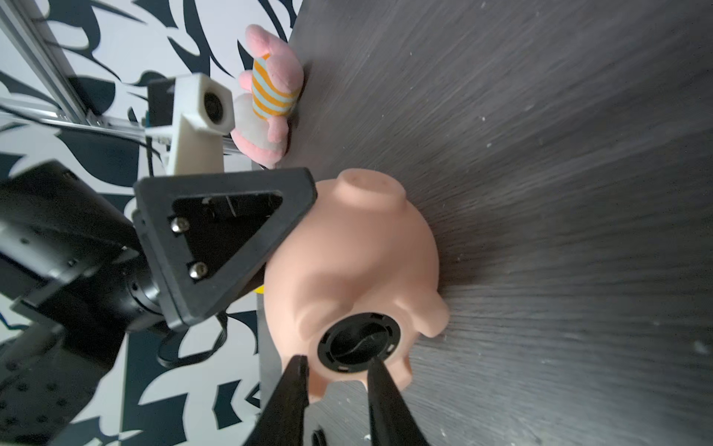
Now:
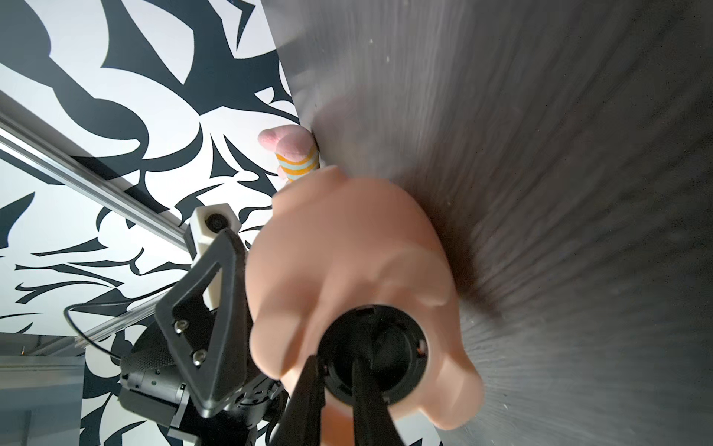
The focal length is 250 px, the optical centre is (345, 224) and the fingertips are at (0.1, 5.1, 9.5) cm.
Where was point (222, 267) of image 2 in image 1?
[283, 202]
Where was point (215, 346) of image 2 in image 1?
[230, 271]
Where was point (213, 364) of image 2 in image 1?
[218, 286]
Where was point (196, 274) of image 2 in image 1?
[232, 184]
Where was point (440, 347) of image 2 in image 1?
[401, 354]
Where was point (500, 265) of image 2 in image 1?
[472, 314]
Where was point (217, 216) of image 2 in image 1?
[213, 97]
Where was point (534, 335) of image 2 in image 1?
[463, 357]
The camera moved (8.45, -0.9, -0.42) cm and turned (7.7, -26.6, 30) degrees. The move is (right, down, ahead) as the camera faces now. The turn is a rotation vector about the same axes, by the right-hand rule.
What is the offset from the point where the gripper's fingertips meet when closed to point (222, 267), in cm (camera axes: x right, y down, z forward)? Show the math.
In image 1: (283, 202)
Lens distortion: small
Corrected for the turn = (283, 202) rotated by (-7.7, 26.6, -30) degrees = (402, 238)
Parallax in x = 402 - 222 = 180 px
Pixels from centre = 402 - 345 = 57 px
Depth = (focal length * move right - pixels from centre * move ahead) / parallax = (250 * 8.45 - 57 * (-0.42)) / 180 = (2112.5 - (-23.94)) / 180 = 2136.44 / 180 = 11.9 cm
Right of the camera = (x - centre x) * depth / focal length = (222 - 345) * 11.9 / 250 = -5.9 cm
Down from the camera = (y - centre y) * depth / focal length = (267 - 224) * 11.9 / 250 = 2.0 cm
From the fingertips = (right, down, depth) - fingertips = (-5.9, 2.0, 11.9) - (0.1, 5.1, 9.5) = (-6.0, -3.1, 2.4) cm
Is that point where the fingertips would close? no
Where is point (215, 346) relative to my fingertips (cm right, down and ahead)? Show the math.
In image 1: (230, 271)
Lens distortion: small
Corrected for the turn = (230, 271) rotated by (-7.7, 26.6, -30) degrees = (392, 323)
Parallax in x = 392 - 215 = 177 px
Pixels from centre = 392 - 345 = 47 px
Depth = (focal length * move right - pixels from centre * move ahead) / parallax = (250 * 8.45 - 47 * (-0.42)) / 177 = (2112.5 - (-19.74)) / 177 = 2132.24 / 177 = 12.0 cm
Right of the camera ≈ -6.2 cm
Down from the camera ≈ 5.5 cm
From the fingertips = (right, down, depth) - fingertips = (-6.2, 5.5, 12.0) - (0.1, 5.1, 9.5) = (-6.3, 0.4, 2.5) cm
Is that point where the fingertips would close? no
